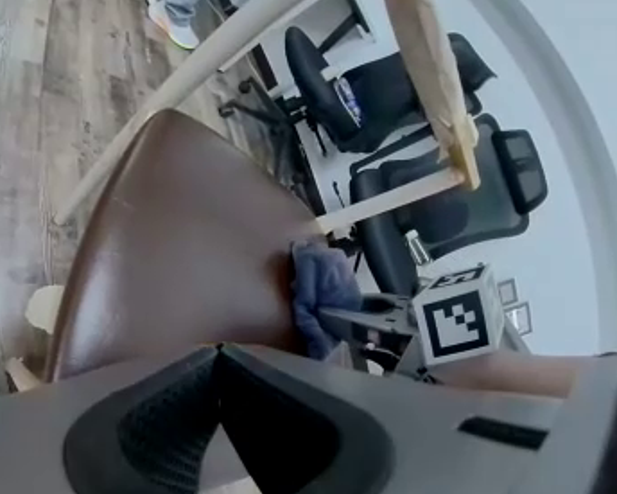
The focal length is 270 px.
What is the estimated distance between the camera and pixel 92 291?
12.6 centimetres

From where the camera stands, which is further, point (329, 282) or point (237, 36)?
point (329, 282)

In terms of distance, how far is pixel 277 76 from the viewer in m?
1.572

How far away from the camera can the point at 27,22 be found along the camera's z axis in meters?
0.321

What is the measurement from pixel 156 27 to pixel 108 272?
4.150 feet

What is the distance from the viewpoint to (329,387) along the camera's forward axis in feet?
0.268

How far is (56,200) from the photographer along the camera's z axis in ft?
1.295

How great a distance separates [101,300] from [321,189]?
1.383 m

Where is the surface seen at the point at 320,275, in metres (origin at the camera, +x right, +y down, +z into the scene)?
(0.015, 0.035, 0.338)

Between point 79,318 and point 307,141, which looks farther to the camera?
point 307,141

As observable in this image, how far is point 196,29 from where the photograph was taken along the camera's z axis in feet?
3.589

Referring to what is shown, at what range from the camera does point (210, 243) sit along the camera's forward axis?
9.15 inches

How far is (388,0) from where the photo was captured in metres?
0.210

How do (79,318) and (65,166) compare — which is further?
(65,166)

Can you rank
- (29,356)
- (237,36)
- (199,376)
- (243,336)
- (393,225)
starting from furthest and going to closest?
1. (393,225)
2. (29,356)
3. (243,336)
4. (237,36)
5. (199,376)

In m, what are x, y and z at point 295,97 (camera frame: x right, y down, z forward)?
(-0.031, -0.673, 1.146)

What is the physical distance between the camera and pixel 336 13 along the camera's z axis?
3.766 feet

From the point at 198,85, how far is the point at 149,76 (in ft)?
2.611

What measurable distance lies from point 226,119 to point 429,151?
0.897 metres

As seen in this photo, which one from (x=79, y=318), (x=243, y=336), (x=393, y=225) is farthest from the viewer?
(x=393, y=225)

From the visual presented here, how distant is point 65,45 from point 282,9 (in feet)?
2.613

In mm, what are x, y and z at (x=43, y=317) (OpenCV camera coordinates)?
(-171, 54, 123)

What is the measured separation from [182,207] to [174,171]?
0.115 ft
